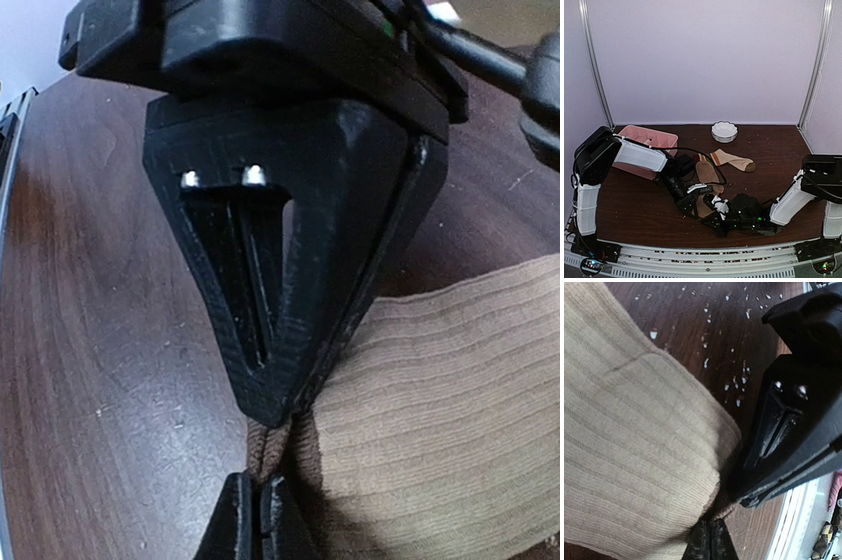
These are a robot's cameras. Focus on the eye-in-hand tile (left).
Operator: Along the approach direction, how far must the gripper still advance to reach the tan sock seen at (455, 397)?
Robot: 1.0 cm.
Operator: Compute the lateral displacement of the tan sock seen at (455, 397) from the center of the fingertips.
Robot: 5.3 cm to the right.
